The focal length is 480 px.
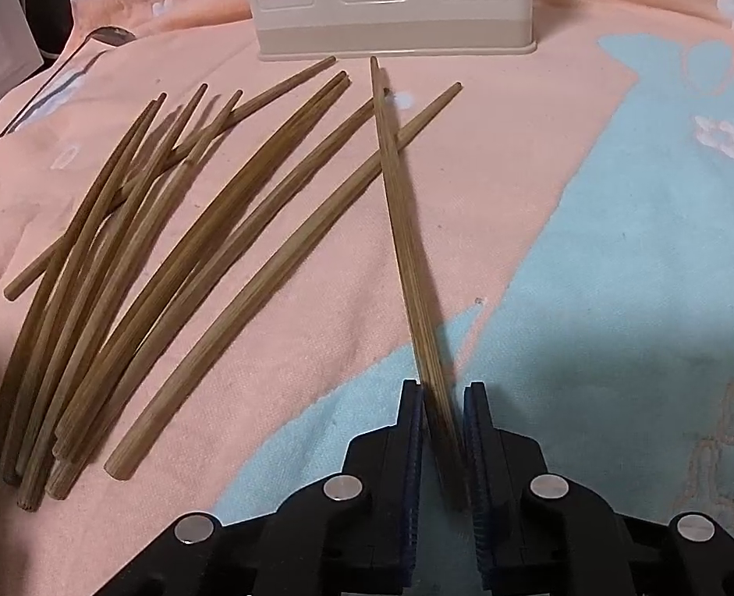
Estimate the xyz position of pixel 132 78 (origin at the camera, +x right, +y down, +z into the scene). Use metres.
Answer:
(-0.206, -0.180, 0.343)

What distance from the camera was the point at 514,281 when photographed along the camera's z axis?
0.502 feet

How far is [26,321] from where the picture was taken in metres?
0.175

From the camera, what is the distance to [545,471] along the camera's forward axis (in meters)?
0.080

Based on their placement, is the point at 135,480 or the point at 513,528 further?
the point at 135,480

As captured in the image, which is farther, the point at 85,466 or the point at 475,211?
the point at 475,211

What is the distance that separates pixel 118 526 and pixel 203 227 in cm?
12.0

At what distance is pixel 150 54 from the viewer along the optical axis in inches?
14.59

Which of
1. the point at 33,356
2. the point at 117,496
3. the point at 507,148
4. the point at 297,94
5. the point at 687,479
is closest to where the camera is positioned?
the point at 687,479

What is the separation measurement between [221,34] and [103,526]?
388mm

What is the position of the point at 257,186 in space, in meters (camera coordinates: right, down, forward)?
(-0.050, -0.049, 0.208)

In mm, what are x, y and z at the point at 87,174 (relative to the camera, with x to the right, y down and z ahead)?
(-176, -73, 255)

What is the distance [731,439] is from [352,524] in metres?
0.109

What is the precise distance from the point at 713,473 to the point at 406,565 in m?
0.095

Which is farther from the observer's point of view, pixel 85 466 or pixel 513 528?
pixel 85 466

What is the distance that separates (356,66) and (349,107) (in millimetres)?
52

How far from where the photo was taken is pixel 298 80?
27.0 centimetres

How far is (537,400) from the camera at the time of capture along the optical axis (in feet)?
0.414

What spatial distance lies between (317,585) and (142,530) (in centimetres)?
9.4

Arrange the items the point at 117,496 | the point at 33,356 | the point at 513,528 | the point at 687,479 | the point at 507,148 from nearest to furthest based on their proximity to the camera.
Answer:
the point at 513,528 < the point at 687,479 < the point at 117,496 < the point at 33,356 < the point at 507,148

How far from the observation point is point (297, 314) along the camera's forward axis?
16.1 cm

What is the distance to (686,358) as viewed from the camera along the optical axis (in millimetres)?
122

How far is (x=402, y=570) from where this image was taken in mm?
63
